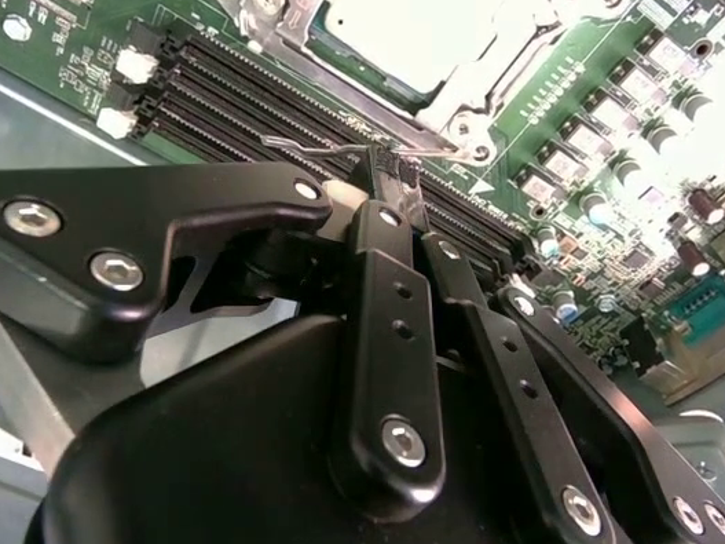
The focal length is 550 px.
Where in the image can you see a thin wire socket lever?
(304, 145)

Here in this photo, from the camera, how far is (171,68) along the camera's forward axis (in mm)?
165

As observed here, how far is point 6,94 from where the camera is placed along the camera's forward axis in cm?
17.5

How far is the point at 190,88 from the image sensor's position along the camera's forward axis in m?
0.175

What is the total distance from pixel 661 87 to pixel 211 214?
14.8 centimetres

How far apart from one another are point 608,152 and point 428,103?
0.064 meters

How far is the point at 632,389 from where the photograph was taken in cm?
22.6

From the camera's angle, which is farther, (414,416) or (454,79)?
(454,79)

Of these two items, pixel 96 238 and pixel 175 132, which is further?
pixel 175 132

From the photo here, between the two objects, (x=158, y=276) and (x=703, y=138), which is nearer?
(x=158, y=276)

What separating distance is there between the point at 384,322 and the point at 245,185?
40mm

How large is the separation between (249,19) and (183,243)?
10.1 cm

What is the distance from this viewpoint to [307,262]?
0.385 ft

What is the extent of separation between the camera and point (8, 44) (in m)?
0.173

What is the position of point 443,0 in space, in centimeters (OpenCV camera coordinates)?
(2.2, -7.5, 15.3)

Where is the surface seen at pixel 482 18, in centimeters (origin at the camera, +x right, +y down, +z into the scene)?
(3.4, -7.2, 15.6)

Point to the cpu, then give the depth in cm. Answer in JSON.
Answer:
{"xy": [420, 11], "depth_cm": 15.5}

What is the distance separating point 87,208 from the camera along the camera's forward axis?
0.257ft

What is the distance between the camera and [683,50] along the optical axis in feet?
0.525
